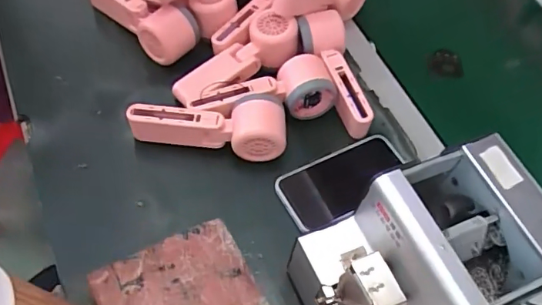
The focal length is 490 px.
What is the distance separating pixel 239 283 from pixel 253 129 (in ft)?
0.540

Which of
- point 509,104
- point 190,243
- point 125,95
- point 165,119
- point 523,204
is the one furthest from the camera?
point 509,104

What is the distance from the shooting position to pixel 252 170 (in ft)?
1.819

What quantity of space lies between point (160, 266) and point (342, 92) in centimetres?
28.3

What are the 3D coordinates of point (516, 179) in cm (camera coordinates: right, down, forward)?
(19.3, 2.3, 38.7)

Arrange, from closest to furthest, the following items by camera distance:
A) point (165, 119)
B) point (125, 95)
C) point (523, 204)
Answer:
point (523, 204) → point (165, 119) → point (125, 95)

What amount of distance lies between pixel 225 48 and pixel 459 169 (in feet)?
1.025

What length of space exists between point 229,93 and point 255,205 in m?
0.132

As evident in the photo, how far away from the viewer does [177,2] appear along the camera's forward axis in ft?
1.994

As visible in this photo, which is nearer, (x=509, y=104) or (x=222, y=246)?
(x=222, y=246)

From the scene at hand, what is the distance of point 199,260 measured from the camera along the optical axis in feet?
1.435

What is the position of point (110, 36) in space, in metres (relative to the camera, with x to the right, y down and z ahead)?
(-0.209, -0.148, 0.651)

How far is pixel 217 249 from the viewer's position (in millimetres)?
446

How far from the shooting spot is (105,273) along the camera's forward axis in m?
0.421

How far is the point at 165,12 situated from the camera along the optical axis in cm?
59.5

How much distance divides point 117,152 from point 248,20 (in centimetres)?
22.4

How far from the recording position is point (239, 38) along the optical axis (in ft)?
1.977

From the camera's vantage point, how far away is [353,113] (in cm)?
56.0

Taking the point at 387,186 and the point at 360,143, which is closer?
the point at 387,186

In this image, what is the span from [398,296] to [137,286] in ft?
0.723

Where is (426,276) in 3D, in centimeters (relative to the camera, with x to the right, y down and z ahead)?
(12.2, 9.7, 37.7)

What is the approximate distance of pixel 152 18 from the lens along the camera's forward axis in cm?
58.8
